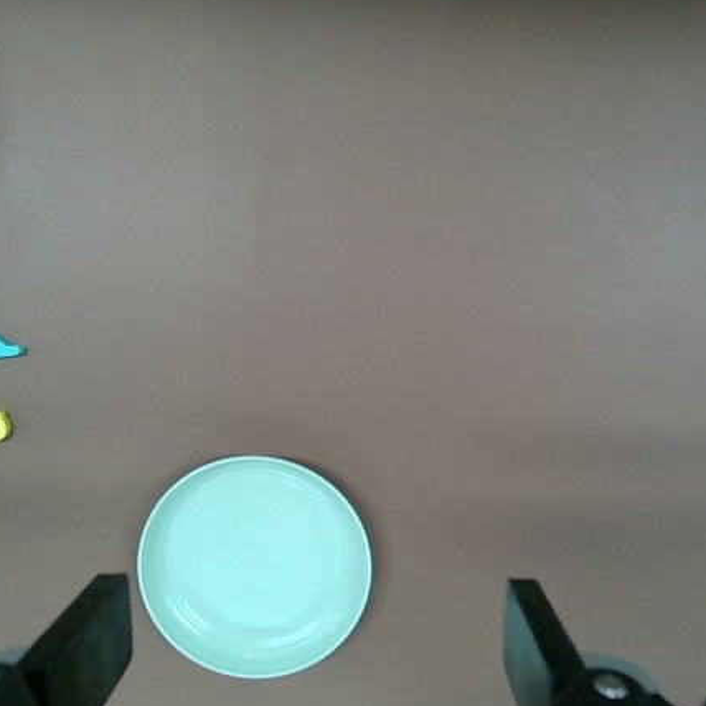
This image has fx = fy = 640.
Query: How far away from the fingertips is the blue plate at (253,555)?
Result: 16.4 inches
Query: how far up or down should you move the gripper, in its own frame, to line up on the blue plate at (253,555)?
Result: down by 6.1 inches
